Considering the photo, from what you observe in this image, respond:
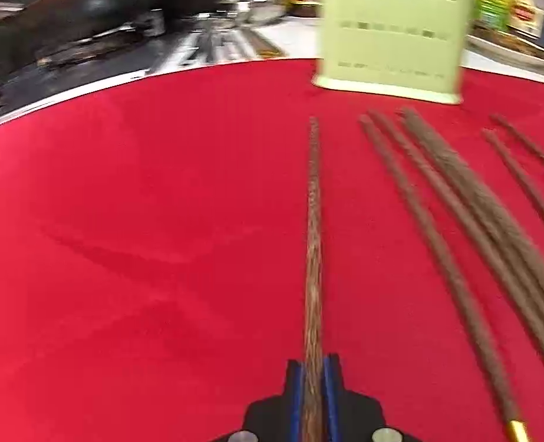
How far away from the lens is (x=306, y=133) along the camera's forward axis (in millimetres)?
261

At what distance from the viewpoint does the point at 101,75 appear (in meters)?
0.450

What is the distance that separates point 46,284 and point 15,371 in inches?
2.10

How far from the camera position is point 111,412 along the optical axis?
0.118 m

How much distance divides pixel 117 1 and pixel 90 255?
477mm

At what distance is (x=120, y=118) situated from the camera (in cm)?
32.3

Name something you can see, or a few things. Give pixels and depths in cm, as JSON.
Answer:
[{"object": "red tablecloth", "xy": [104, 270], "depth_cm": 17.5}, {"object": "pale green utensil holder", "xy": [392, 43], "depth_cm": 28.7}]

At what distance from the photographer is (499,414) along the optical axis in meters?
0.103

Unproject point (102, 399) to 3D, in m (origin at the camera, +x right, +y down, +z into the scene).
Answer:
(-0.071, 0.068, 0.122)

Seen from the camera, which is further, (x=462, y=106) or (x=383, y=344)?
(x=462, y=106)

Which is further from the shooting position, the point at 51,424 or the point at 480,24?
the point at 480,24

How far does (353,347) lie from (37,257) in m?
0.188

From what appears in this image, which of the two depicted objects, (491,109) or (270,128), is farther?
(491,109)

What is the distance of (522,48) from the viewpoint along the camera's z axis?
0.478m

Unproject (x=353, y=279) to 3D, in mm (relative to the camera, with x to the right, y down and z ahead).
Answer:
(36, 26, 158)

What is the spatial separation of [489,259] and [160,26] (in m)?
0.652

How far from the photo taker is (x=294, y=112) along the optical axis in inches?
11.44

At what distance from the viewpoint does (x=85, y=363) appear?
0.135 metres
